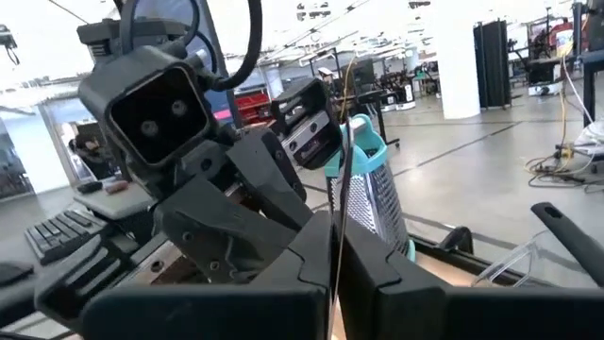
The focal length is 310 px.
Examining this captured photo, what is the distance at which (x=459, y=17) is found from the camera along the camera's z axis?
5.099 m

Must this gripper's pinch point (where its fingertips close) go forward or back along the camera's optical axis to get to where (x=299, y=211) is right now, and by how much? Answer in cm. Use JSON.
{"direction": "forward", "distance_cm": 3.2}

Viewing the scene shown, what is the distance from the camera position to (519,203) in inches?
94.29

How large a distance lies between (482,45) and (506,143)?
229.9 cm

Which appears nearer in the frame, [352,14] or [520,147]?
[520,147]

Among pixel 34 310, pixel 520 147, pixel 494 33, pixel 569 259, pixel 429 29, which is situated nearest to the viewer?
pixel 569 259

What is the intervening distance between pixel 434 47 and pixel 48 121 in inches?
260.53

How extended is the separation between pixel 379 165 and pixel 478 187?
2863mm

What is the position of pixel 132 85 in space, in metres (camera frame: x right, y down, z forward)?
(-0.080, -0.040, 0.144)

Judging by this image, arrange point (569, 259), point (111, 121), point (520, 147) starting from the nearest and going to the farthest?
1. point (111, 121)
2. point (569, 259)
3. point (520, 147)

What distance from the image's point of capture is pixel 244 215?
5.46 inches

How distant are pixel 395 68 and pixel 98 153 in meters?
4.892

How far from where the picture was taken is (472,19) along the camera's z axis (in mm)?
5063

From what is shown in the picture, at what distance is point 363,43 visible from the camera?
18.057 ft

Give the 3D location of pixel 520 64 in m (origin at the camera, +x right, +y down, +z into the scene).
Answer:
(3.828, -1.871, 5.359)

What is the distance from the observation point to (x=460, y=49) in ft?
17.150

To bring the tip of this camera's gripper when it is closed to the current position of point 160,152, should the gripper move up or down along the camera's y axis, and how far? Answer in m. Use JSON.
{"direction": "up", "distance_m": 0.028}

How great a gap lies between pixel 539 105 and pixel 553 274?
19.957 feet

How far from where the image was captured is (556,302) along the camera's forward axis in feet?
0.115

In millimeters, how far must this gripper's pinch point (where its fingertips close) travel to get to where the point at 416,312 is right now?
66

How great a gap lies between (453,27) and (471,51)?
502mm

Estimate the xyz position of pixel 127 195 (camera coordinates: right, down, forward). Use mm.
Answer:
(-508, 69, 891)

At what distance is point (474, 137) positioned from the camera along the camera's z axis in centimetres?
440.0

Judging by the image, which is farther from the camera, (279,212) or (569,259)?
(569,259)

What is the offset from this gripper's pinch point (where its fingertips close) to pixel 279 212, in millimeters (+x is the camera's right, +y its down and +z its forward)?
(-21, 0, 34)

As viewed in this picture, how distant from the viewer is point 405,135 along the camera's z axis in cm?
525.3

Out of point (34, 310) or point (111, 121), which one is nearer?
point (111, 121)
